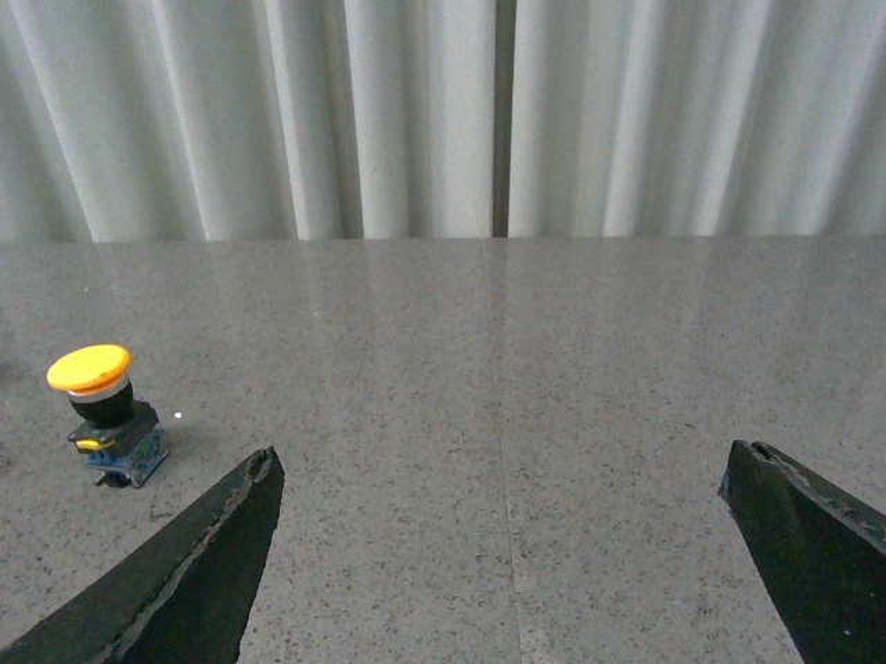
- Estimate how much forward motion is left before the fingertips draw level with the yellow cap @ (87, 370). No need to be exact. Write numbers in words.
- sixteen centimetres
- What left-right shift would put the TCP in line with the yellow cap @ (87, 370)? No need to be exact. Write numbers in words.
- nineteen centimetres left
